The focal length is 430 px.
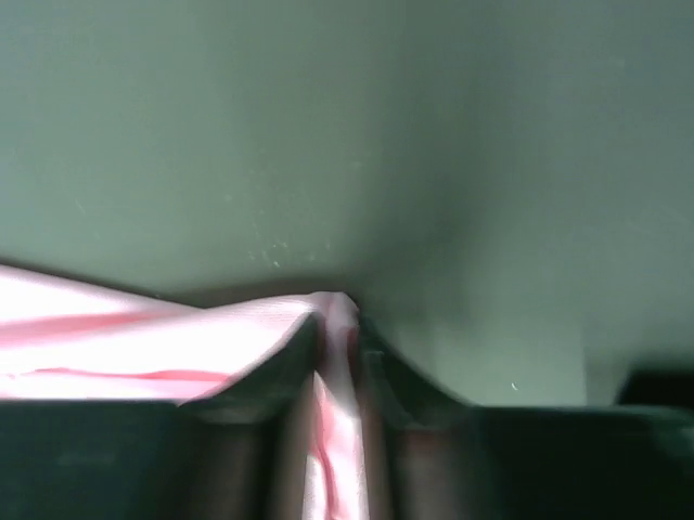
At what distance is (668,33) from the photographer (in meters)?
0.089

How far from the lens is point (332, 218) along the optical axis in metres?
0.138

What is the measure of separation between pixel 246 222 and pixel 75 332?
3.86 inches

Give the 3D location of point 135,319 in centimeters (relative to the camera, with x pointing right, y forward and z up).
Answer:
(-8.7, 17.4, -2.3)

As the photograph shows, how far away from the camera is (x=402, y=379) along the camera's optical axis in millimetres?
88

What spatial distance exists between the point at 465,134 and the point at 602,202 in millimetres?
39

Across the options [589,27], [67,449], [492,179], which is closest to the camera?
[67,449]

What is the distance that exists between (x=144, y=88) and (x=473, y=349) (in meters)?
0.139

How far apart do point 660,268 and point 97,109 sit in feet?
0.604

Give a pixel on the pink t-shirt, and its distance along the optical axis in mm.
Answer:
(163, 336), 166 mm

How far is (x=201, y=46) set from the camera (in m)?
0.125

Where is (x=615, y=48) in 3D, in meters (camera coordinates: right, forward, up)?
(0.059, 0.093, 0.048)

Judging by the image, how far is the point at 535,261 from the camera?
122mm

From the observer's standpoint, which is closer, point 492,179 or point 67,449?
point 67,449

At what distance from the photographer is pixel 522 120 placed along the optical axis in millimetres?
106

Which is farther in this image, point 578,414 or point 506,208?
point 506,208

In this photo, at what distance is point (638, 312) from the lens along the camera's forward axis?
0.119m

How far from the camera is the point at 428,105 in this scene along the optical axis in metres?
0.112
